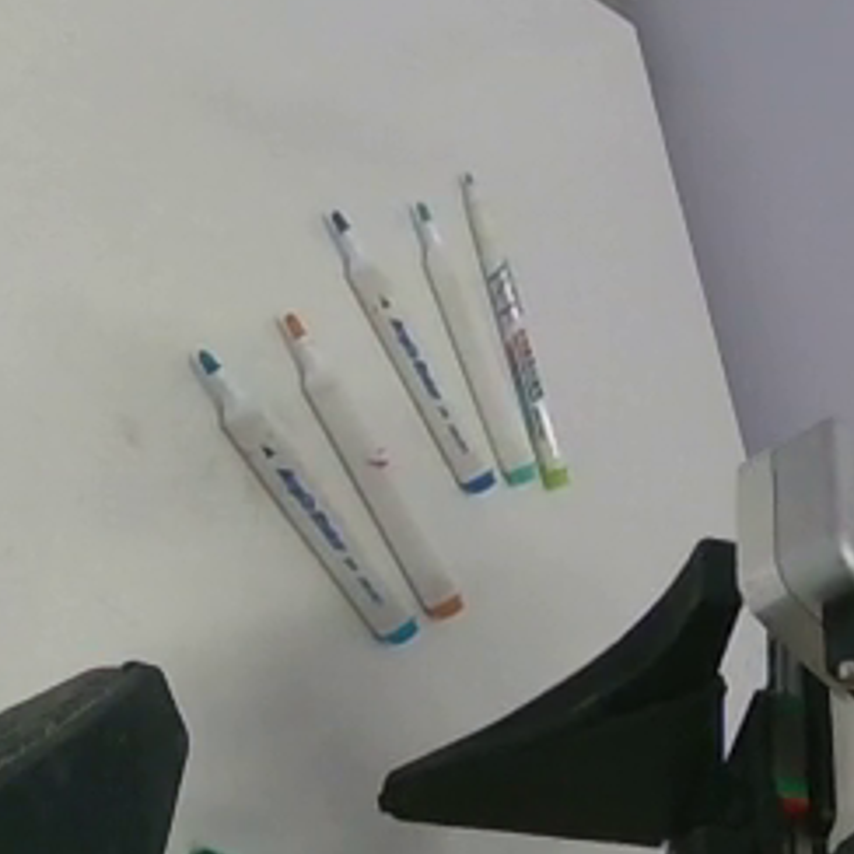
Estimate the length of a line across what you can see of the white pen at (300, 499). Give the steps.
Physical size ≈ 11.0 cm
Edges: (196, 352), (403, 643)
Apparent size = √((403 - 196)² + (643 - 352)²) = 357 px
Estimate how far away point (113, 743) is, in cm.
13.3
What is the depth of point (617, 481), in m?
0.628
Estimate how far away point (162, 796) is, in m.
0.147
